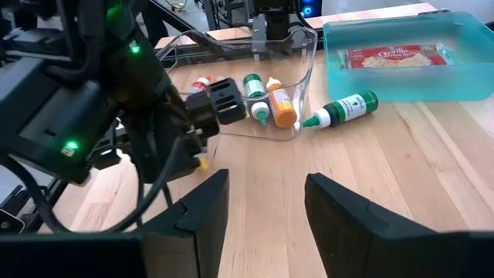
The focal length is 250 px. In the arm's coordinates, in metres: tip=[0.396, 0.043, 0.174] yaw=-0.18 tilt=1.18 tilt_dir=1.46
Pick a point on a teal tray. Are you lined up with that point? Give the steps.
Teal tray: pixel (456, 81)
Where the gripper would land if lowered vertically: below the image
Gap right in the image ≈ 0.278 m
Gap up in the image ≈ 0.257 m
Image right, in the arm's axes = (cos(yaw), sin(yaw)) = (cos(-0.18), sin(-0.18)) = (0.984, -0.179)
Image up, in the arm's axes = (-sin(yaw), cos(yaw)) = (0.179, 0.984)
Move = gap right × image right + gap up × image up = 0.278 × (0.984, -0.179) + 0.257 × (0.179, 0.984) = (0.320, 0.203) m
Target = tip + move = (0.396, 0.043) + (0.320, 0.203) = (0.716, 0.246) m
Distance to move = √(0.320² + 0.203²) = 0.379 m
Lined up (within 0.02 m)? 0.379 ≥ 0.02, so no
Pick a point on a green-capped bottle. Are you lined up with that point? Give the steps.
Green-capped bottle: pixel (344, 110)
Where the gripper would land if lowered vertically: below the image
Gap right in the image ≈ 0.111 m
Gap up in the image ≈ 0.232 m
Image right, in the arm's axes = (cos(yaw), sin(yaw)) = (cos(-0.18), sin(-0.18)) = (0.984, -0.179)
Image up, in the arm's axes = (-sin(yaw), cos(yaw)) = (0.179, 0.984)
Move = gap right × image right + gap up × image up = 0.111 × (0.984, -0.179) + 0.232 × (0.179, 0.984) = (0.151, 0.208) m
Target = tip + move = (0.396, 0.043) + (0.151, 0.208) = (0.547, 0.251) m
Distance to move = √(0.151² + 0.208²) = 0.257 m
Lined up (within 0.02 m)? 0.257 ≥ 0.02, so no
